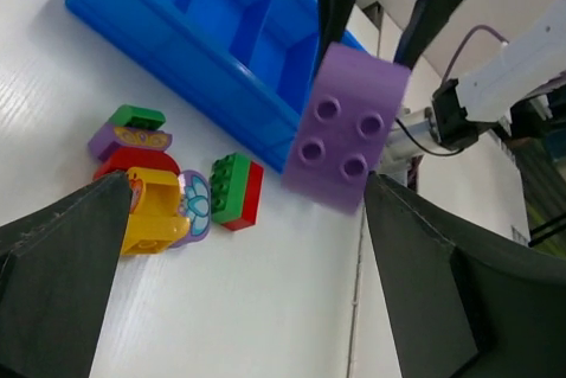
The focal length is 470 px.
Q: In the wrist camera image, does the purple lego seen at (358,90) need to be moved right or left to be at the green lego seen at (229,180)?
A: left
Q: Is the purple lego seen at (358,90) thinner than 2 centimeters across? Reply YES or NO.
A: NO
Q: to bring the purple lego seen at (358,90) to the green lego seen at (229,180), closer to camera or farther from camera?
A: farther
